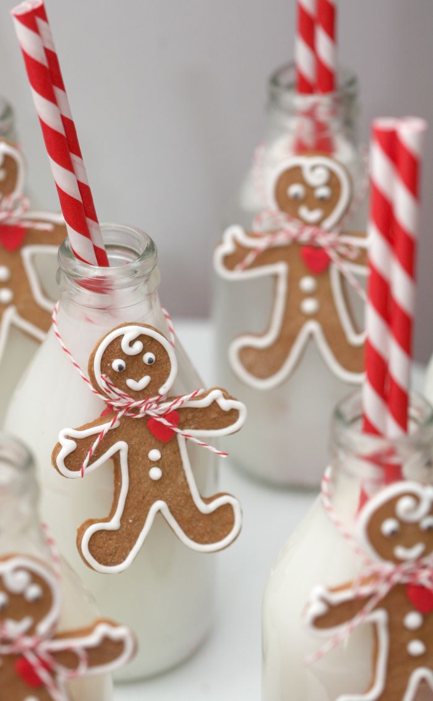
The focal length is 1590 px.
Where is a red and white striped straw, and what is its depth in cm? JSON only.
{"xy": [391, 277], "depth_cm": 41.3}
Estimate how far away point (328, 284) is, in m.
0.562
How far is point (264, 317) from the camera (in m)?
0.573
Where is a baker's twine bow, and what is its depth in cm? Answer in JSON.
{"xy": [133, 404], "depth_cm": 46.5}
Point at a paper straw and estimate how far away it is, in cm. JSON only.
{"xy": [403, 272], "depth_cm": 40.8}
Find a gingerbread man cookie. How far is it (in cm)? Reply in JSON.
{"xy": [149, 452], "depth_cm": 47.3}
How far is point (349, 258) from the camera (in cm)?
56.0
